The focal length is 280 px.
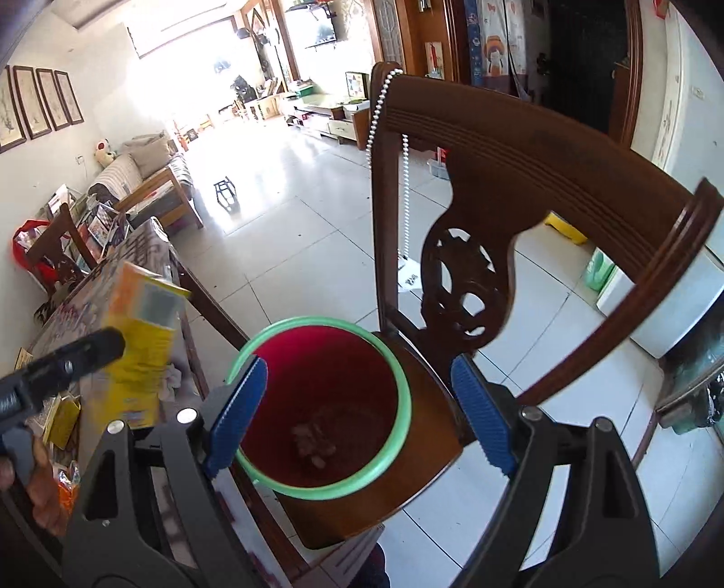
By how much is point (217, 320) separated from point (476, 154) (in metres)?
0.911

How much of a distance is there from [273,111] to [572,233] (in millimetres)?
4491

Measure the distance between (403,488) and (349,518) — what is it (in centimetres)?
12.1

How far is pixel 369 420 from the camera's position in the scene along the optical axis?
468 millimetres

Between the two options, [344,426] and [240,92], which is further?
[240,92]

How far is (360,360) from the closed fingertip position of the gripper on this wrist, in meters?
0.288

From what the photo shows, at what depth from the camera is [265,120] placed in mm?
3891

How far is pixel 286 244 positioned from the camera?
63.25 inches

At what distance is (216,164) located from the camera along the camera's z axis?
3008 millimetres

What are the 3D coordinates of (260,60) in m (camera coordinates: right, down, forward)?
(-1.706, -3.827, 3.412)

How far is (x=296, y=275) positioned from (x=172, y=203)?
52.78 inches

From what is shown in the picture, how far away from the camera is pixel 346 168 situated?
2.124 meters

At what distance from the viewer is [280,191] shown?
2089 millimetres

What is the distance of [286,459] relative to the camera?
390mm

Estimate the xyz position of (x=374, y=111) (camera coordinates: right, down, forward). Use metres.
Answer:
(0.021, -0.236, 0.329)

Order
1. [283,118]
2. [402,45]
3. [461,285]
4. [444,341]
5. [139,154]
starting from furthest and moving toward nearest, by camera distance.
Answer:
[283,118] > [139,154] > [402,45] > [444,341] > [461,285]

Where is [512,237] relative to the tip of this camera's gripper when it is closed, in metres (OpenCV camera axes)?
(0.153, -0.083, 0.119)

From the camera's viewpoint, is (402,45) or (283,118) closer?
(402,45)

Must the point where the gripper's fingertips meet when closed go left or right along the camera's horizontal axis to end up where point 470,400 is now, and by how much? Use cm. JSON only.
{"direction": "right", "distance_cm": 4.0}

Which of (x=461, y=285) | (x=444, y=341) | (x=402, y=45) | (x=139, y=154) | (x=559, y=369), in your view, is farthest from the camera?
(x=139, y=154)

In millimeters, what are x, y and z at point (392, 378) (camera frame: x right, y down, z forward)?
(43, 124, 348)

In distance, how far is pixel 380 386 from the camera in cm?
41.7

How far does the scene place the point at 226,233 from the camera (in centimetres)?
184.5

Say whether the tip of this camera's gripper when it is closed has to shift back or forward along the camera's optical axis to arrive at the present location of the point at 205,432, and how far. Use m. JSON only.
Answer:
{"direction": "back", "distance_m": 0.065}

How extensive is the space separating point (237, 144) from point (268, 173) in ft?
5.496

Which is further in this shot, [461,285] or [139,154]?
[139,154]

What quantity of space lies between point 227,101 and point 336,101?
2889 mm
